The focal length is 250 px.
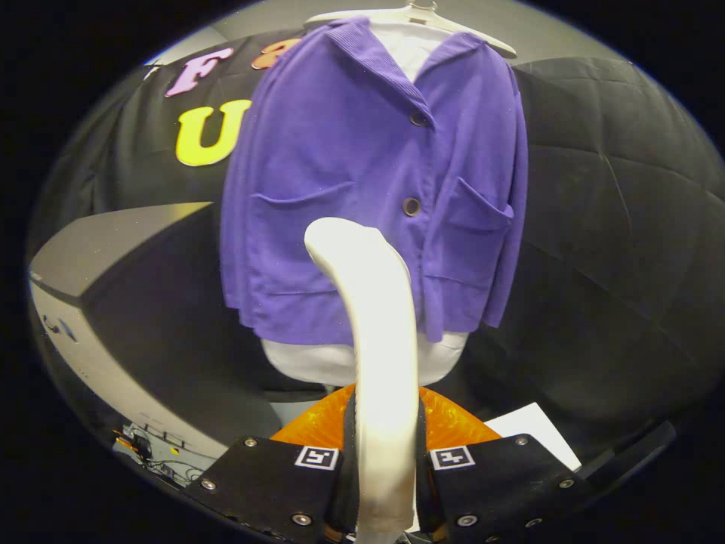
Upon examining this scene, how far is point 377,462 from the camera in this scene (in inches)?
2.92

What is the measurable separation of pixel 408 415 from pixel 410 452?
0.02m

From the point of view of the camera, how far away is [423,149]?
22.4 cm

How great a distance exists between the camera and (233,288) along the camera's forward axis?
288 mm

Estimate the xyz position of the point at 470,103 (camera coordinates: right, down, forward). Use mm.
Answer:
(117, -227, 201)

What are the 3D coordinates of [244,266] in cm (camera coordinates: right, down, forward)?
(-13.9, -0.9, 26.7)

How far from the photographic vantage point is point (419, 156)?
0.23 metres

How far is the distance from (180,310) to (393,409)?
31.7cm

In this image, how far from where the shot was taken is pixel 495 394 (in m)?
0.68

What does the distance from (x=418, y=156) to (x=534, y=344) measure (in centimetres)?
67.6

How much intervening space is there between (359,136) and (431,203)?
0.12 metres

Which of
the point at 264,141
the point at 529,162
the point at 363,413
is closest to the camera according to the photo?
the point at 363,413

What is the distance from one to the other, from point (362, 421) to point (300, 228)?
0.22m

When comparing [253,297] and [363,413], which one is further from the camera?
[253,297]

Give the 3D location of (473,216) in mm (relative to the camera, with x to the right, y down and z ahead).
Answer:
(119, -70, 243)

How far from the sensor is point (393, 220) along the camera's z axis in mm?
258

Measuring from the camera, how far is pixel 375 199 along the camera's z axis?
0.26 m

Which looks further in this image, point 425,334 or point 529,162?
point 529,162

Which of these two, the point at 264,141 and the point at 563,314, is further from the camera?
the point at 563,314

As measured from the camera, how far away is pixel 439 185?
24.1 cm

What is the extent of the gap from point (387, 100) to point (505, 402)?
3.109 feet

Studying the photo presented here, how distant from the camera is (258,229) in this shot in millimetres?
253

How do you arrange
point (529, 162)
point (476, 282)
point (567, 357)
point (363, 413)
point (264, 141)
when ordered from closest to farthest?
point (363, 413) < point (264, 141) < point (476, 282) < point (567, 357) < point (529, 162)
